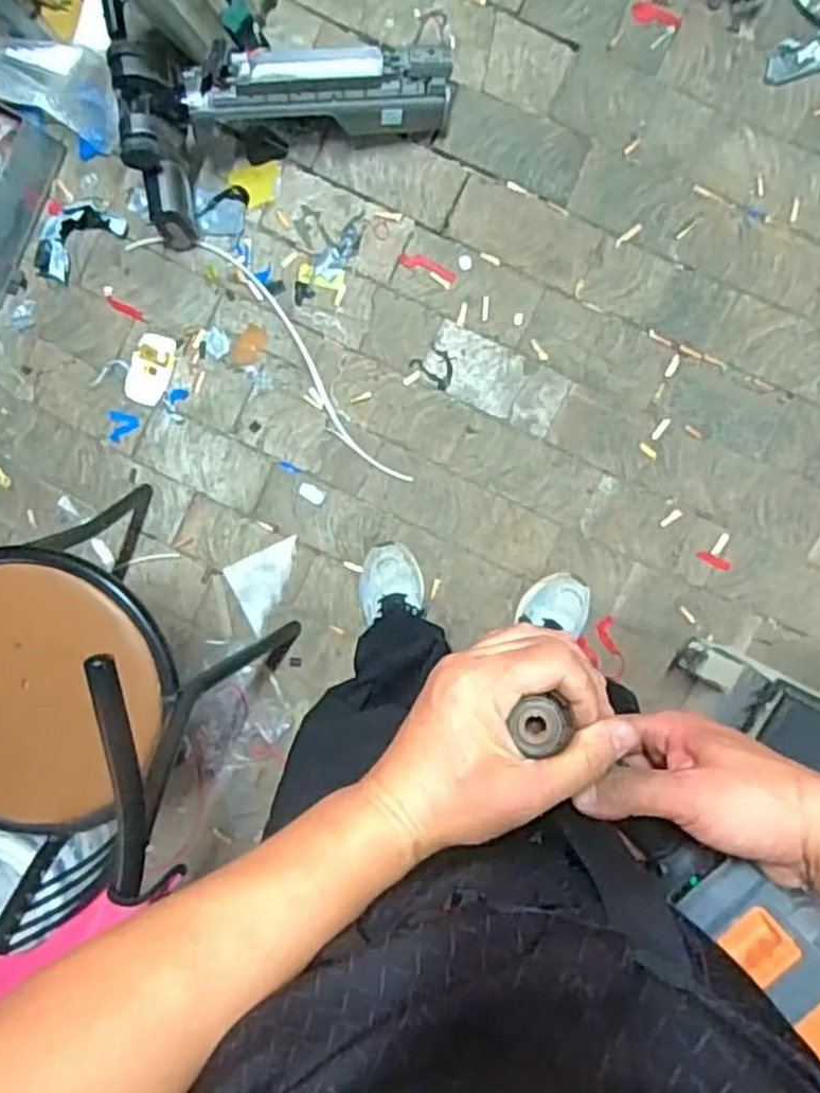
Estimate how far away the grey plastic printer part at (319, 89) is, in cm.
111.3
